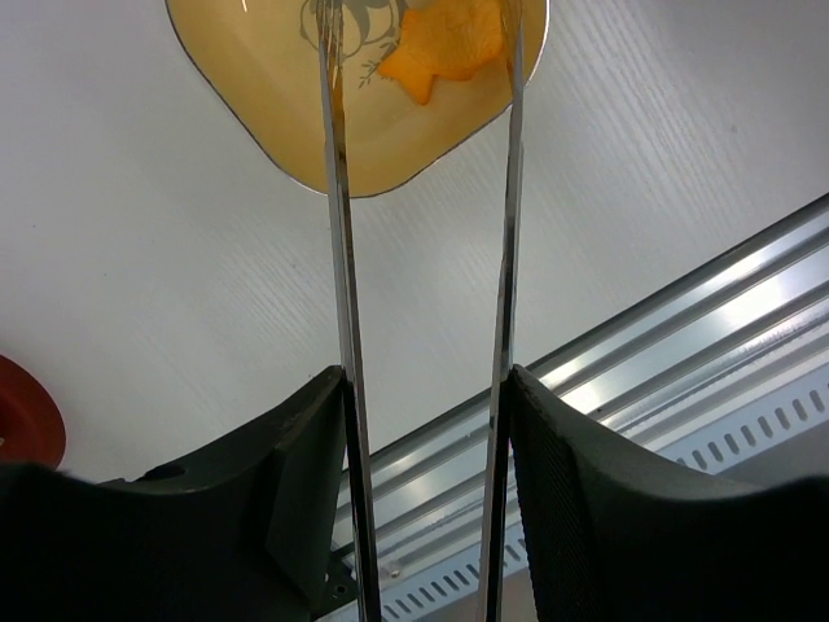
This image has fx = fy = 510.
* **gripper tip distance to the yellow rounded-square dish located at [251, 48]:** 19.0 cm
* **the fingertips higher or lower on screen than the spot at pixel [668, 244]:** lower
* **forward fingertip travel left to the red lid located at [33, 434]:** 6.1 cm
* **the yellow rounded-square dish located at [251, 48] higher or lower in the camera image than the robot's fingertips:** higher
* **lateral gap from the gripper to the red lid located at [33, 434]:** left by 24.9 cm
